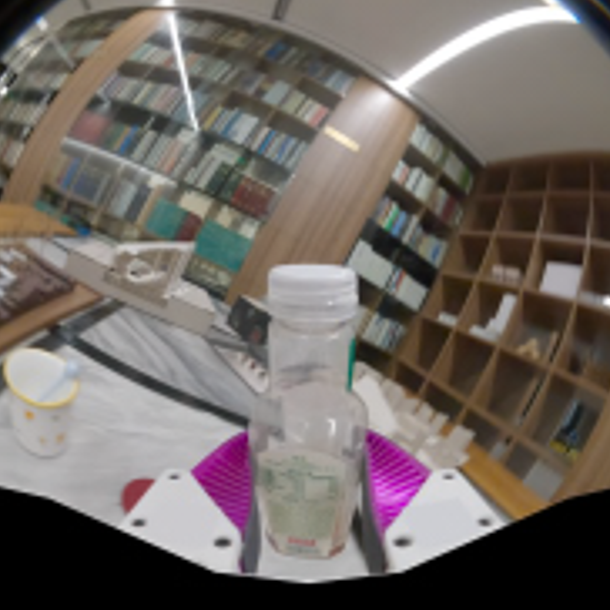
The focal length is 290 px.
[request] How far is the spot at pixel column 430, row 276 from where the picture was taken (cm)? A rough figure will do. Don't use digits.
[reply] Three hundred fourteen centimetres.
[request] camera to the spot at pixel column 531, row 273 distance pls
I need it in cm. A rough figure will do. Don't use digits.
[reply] One hundred seventy-six centimetres.
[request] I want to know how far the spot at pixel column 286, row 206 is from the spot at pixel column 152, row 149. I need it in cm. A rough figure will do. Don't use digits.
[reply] One hundred twenty-eight centimetres.
